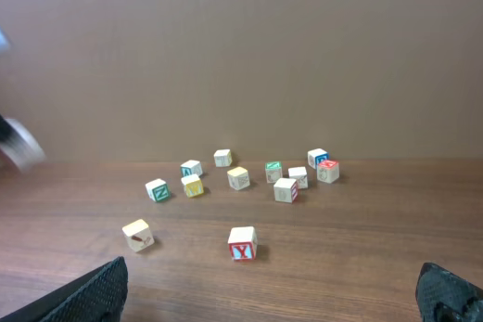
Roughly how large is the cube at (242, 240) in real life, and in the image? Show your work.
Actual span ~ 4.1 cm
Edge pixels: (242, 227), (242, 260)
Span in the image = 260 - 227 = 33 px
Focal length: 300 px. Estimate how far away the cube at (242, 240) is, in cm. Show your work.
Distance = focal length * actual span / span in the image = 300 * 4.1 / 33 = 37.3 cm
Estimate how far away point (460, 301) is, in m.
0.074
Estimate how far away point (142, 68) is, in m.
0.651
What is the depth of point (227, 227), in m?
0.457
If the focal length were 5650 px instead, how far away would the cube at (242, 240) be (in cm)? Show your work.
Distance = focal length * actual span / span in the image = 5650 * 4.1 / 33 = 702.0 cm
